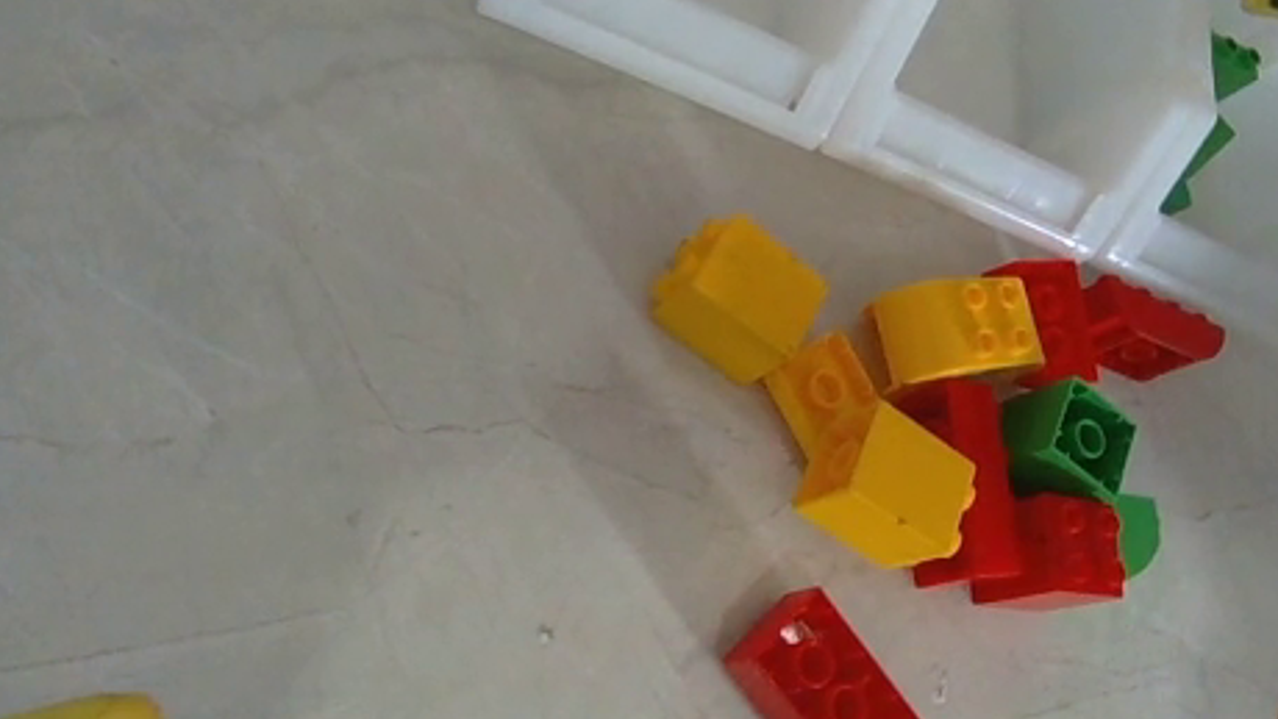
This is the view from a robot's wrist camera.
Operator: If the fingers spread to 10 cm, is the green brick near (1068, 440) too wide for them? Return a boolean.
Robot: False
Operator: Seen from the wrist camera, is moving the green brick near (1068, 440) toward the yellow brick near (740, 301) a move to the right or to the left?
Robot: left
Operator: With respect to the picture, does the yellow brick near (740, 301) head down or up to reach the green brick near (1068, 440)?
Robot: down
Operator: Is the yellow brick near (740, 301) narrow enough to fit in the gripper, which opens to 6 cm? Return a boolean.
Robot: True
